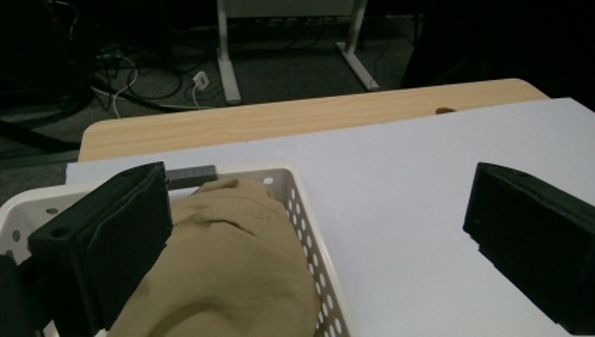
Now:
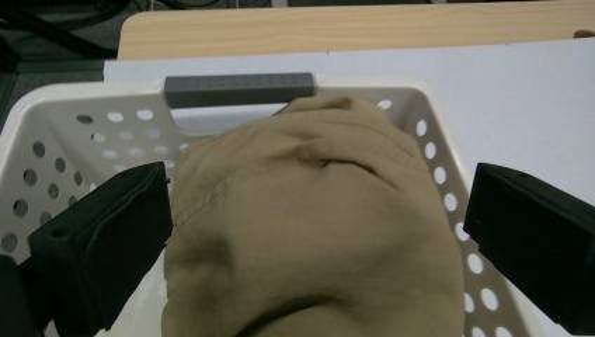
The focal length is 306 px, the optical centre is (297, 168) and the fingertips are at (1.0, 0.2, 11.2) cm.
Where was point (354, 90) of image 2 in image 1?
[244, 173]
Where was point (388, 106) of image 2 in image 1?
[270, 181]
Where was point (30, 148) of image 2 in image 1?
[10, 235]
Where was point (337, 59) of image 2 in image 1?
[254, 146]
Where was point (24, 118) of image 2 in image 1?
[8, 215]
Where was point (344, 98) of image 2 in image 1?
[234, 180]
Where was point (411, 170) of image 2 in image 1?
[273, 223]
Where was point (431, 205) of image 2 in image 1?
[285, 243]
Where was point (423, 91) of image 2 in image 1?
[290, 170]
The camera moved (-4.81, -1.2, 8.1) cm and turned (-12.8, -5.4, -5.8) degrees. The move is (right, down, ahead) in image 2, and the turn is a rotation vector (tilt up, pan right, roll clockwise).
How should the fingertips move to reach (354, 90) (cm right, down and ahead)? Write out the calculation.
Match in image 1: (244, 173)
Lens distortion: small
Corrected for the turn = (244, 173) rotated by (12.8, 5.4, 5.8) degrees = (276, 100)
Disparity in x = 276 - 354 = -78 px
Pixels from centre = 276 - 297 = -21 px
Depth = (focal length * move right - pixels from centre * move ahead) / disparity = (306 * (-4.81) - (-21) * 8.1) / (-78) = (-1471.86 - (-170.1)) / (-78) = -1301.76 / (-78) = 16.7 cm
Right of the camera = (x - centre x) * depth / focal length = (354 - 297) * 16.7 / 306 = 3.1 cm
Down from the camera = (y - centre y) * depth / focal length = (90 - 168) * 16.7 / 306 = -4.3 cm
Offset = (right, down, depth) - fingertips = (3.1, -4.3, 16.7) - (1.0, 0.2, 11.2) = (2.1, -4.5, 5.5) cm
Between the fingers? no
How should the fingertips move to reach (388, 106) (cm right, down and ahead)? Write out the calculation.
Match in image 1: (270, 181)
Lens distortion: small
Corrected for the turn = (270, 181) rotated by (12.8, 5.4, 5.8) degrees = (301, 111)
Disparity in x = 301 - 388 = -87 px
Pixels from centre = 301 - 297 = 4 px
Depth = (focal length * move right - pixels from centre * move ahead) / disparity = (306 * (-4.81) - 4 * 8.1) / (-87) = (-1471.86 - 32.4) / (-87) = -1504.26 / (-87) = 17.3 cm
Right of the camera = (x - centre x) * depth / focal length = (388 - 297) * 17.3 / 306 = 5.1 cm
Down from the camera = (y - centre y) * depth / focal length = (106 - 168) * 17.3 / 306 = -3.5 cm
Offset = (right, down, depth) - fingertips = (5.1, -3.5, 17.3) - (1.0, 0.2, 11.2) = (4.1, -3.7, 6.1) cm
Between the fingers? no
